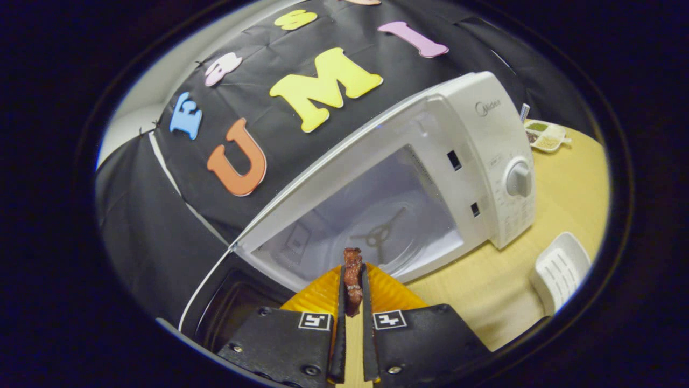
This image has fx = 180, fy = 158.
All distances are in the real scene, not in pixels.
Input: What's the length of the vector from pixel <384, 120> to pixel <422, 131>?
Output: 1.3 in
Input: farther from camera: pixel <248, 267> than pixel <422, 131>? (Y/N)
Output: Y
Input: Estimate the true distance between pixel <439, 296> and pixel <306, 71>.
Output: 32.5 in
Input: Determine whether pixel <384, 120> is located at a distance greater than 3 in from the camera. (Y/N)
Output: Y
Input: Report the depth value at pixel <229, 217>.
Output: 28.4 in
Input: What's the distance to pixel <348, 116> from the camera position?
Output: 21.4 in
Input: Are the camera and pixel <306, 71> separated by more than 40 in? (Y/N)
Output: N
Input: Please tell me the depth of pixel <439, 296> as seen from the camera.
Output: 7.4 in
